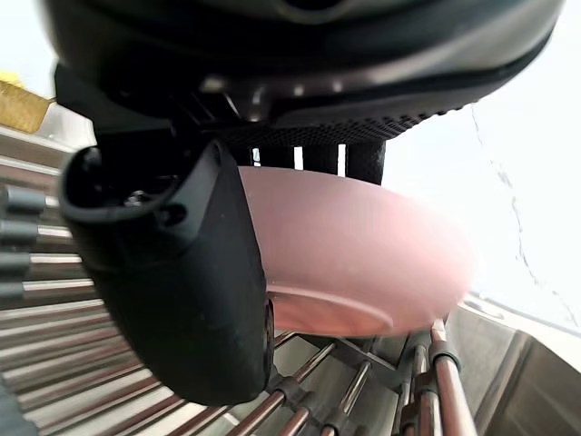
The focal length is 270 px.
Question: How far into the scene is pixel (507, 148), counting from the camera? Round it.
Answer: 0.35 m.

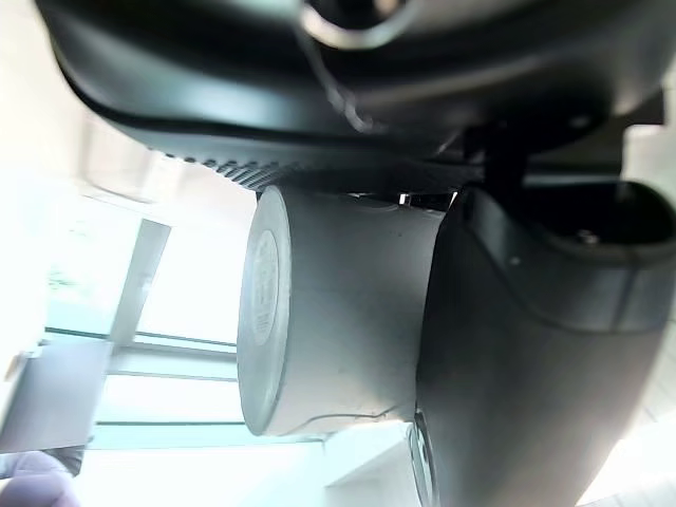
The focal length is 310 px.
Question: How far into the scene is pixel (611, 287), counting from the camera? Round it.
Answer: 0.04 m.

